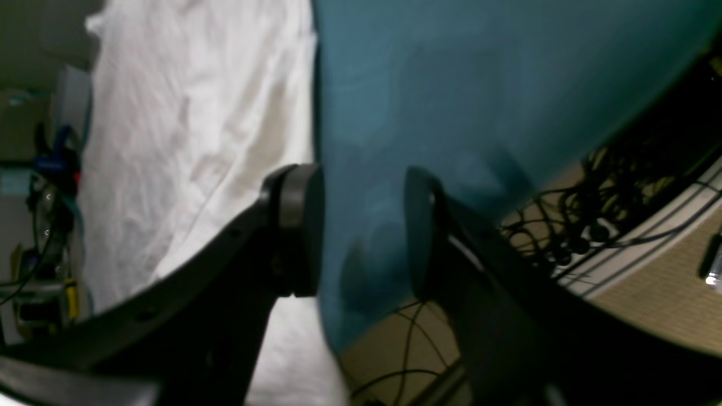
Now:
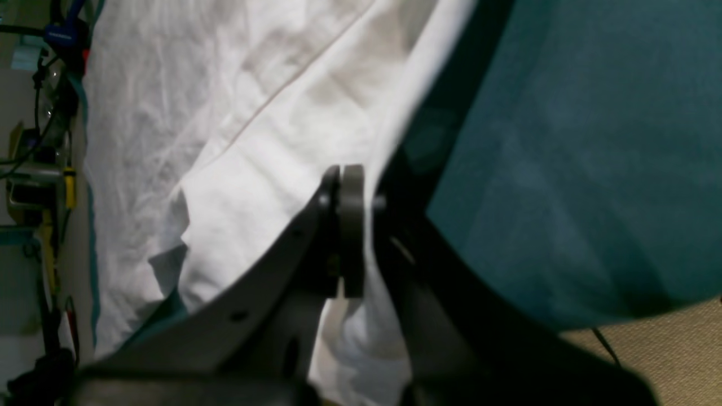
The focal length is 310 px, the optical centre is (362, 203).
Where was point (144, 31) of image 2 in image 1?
[125, 156]
